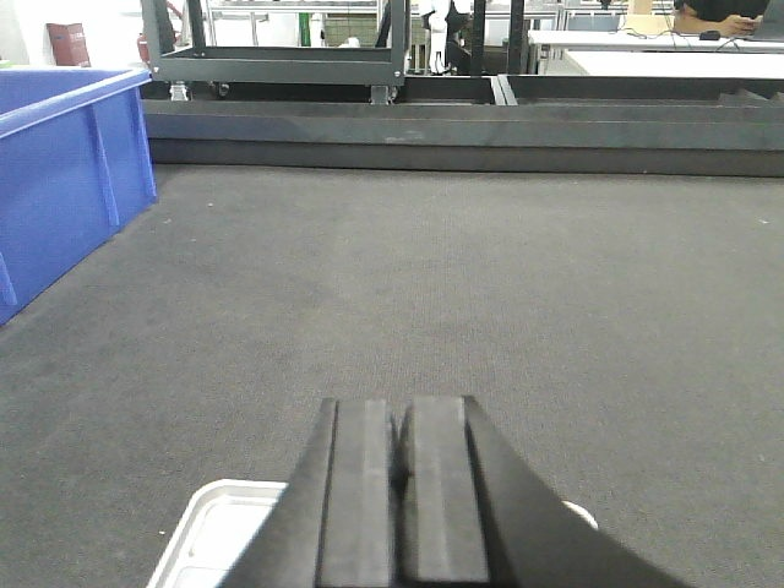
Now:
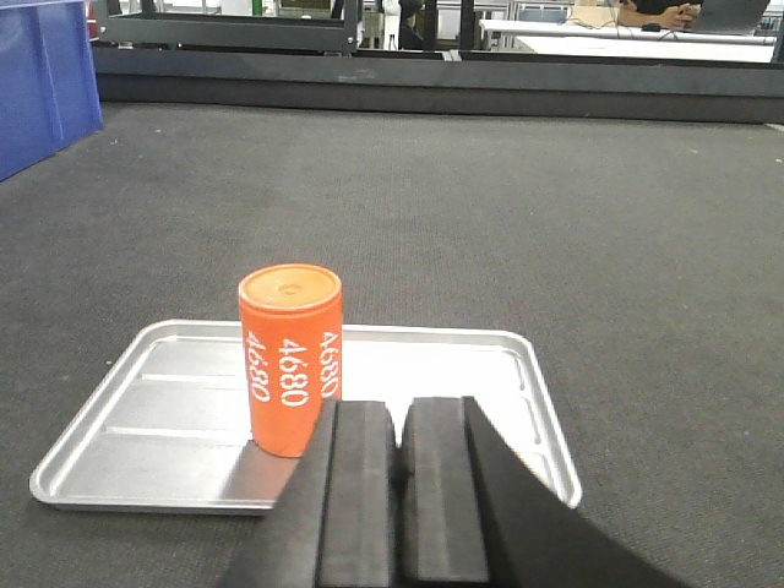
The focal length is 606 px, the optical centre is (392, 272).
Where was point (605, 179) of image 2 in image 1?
[668, 264]
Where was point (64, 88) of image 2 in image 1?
[119, 173]
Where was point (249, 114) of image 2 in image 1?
[297, 178]
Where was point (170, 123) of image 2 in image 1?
[221, 192]
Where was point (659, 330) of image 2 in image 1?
[734, 491]
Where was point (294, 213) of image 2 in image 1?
[344, 317]
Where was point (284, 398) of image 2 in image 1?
out of view
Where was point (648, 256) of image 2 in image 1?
[719, 379]
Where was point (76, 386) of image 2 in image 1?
[131, 566]
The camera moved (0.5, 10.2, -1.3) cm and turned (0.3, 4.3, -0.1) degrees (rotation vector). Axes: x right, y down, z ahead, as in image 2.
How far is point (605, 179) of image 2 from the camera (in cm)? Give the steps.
Same point in image 1: (668, 264)
Lens distortion: small
Without the rotation = (668, 264) rotated by (-0.3, -4.3, 0.1) degrees = (615, 268)
Parallax in y = 268 - 179 = 89 px
Pixels from centre = 268 - 272 = -4 px
Depth = (focal length * move down - pixels from centre * move ahead) / parallax = (606 * 10.2 - (-4) * (-1.3)) / 89 = (6181.2 - 5.2) / 89 = 6176 / 89 = 69.4 cm
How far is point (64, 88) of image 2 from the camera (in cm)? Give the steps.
Same point in image 1: (119, 173)
Lens distortion: small
Without the rotation = (119, 173) rotated by (-0.3, -4.3, 0.1) degrees = (63, 172)
Parallax in y = 172 - 88 = 84 px
Pixels from centre = 172 - 272 = -100 px
Depth = (focal length * move down - pixels from centre * move ahead) / parallax = (606 * 10.2 - (-100) * (-1.3)) / 84 = (6181.2 - 130) / 84 = 6051.2 / 84 = 72.0 cm
